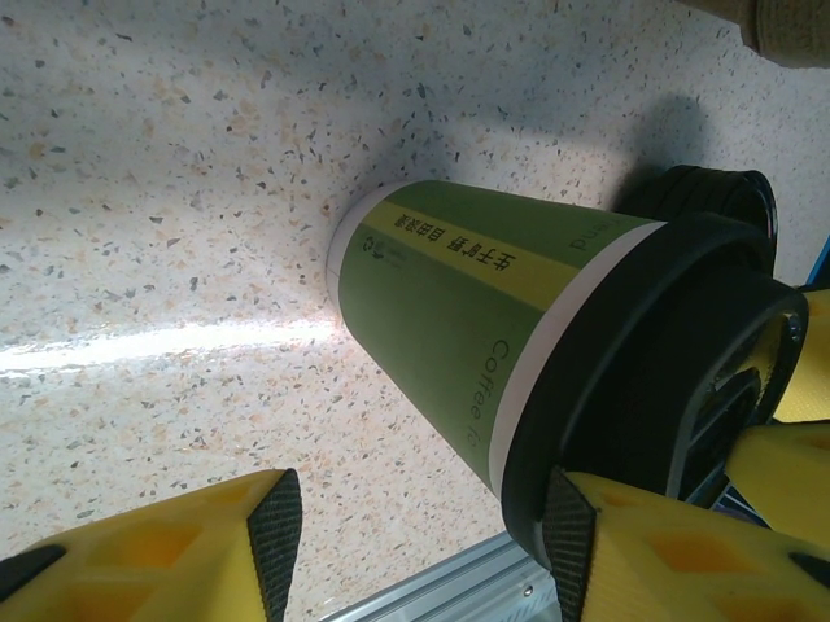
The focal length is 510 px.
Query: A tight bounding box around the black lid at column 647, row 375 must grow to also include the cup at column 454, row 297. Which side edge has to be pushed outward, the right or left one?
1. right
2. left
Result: 2. left
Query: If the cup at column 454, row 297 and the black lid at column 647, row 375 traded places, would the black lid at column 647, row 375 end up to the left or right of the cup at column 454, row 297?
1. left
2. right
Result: 1. left
